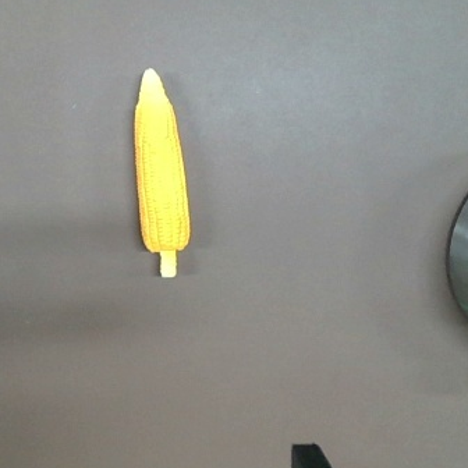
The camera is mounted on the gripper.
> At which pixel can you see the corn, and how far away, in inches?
[160, 180], 20.8 inches
